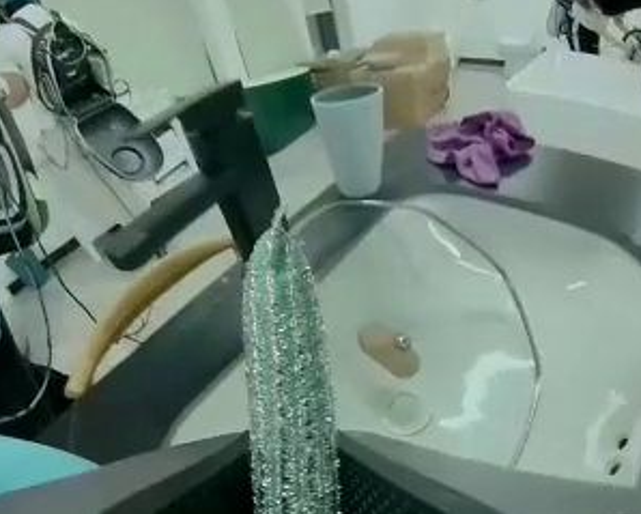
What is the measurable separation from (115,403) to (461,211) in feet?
1.414

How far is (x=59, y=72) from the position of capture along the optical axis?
1083 mm

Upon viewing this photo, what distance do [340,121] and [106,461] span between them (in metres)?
0.412

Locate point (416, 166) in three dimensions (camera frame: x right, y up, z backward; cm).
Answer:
(14.1, 13.2, -46.2)

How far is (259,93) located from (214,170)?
253.5cm

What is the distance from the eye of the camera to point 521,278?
11.42 inches

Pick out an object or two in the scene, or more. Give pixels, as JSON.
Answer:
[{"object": "scrubber", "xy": [291, 340]}]

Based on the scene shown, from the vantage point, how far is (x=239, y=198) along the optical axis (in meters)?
0.267

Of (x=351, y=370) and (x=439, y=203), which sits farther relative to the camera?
(x=439, y=203)

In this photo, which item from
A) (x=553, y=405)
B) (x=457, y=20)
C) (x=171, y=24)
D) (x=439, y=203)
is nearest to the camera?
(x=553, y=405)

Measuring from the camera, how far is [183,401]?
251 mm

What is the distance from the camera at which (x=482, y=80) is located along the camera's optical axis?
11.184 ft

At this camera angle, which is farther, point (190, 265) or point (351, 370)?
point (190, 265)

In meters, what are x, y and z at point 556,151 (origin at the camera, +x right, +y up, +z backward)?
(0.361, 0.162, -0.434)

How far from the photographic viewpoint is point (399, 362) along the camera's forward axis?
0.253 m

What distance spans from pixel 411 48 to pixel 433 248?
9.288ft

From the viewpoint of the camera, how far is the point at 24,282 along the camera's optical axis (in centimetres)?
185.5

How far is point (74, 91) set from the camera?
1.183 meters
